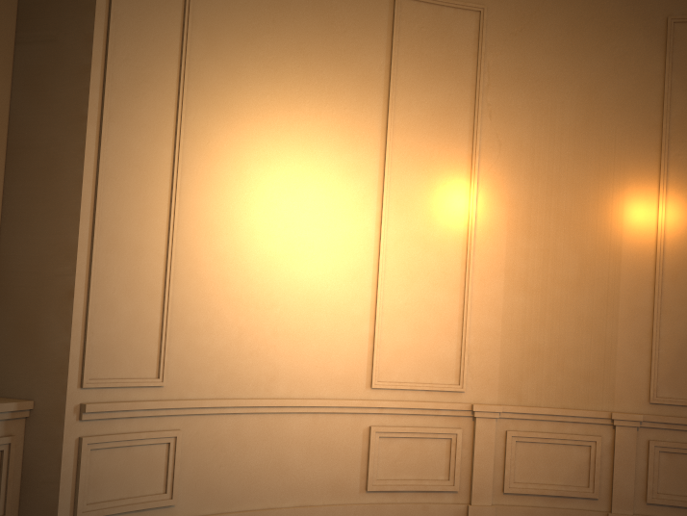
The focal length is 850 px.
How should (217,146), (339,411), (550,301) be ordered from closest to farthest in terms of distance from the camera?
(217,146) < (339,411) < (550,301)

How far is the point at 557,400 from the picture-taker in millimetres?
6099

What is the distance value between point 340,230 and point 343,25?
1412 millimetres

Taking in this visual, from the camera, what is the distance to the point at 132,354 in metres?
4.91

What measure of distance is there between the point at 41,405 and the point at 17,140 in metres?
1.47

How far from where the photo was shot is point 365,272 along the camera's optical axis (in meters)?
5.93

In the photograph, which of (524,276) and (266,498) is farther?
(524,276)

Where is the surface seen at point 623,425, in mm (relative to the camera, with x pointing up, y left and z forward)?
(-1189, -1998, 5961)

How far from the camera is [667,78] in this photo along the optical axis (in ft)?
20.2

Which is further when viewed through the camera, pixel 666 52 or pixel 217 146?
pixel 666 52

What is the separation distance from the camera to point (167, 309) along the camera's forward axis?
5.07m

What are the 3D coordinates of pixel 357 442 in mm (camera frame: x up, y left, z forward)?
(-1271, -96, 5839)

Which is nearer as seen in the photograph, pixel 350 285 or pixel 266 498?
pixel 266 498

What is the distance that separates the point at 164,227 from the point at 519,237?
259 cm

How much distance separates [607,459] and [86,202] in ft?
13.0

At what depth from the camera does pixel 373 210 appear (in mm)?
5975

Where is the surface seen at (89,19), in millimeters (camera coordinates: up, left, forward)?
(1283, 1371, 4727)

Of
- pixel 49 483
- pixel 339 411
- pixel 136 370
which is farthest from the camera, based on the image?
pixel 339 411

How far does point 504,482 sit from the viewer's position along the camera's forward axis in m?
6.02

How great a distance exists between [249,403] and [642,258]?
2.99 metres

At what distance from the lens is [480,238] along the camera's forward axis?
617 cm

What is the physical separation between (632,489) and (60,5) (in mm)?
4835

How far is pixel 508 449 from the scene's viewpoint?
19.8 ft
